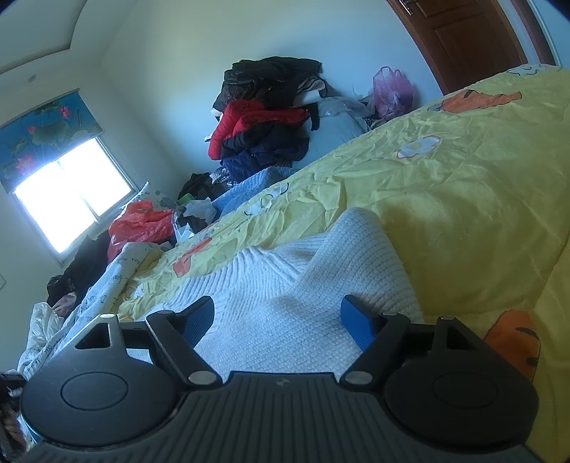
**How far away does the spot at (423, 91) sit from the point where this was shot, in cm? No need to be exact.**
Roughly 155 cm

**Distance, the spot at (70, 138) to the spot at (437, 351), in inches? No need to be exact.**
Roughly 114 in

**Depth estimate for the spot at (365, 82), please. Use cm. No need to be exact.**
Roughly 167 cm

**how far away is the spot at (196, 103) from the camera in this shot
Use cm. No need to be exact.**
Roughly 217 cm

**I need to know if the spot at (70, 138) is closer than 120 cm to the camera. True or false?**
False

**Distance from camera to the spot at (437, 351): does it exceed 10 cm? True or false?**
False

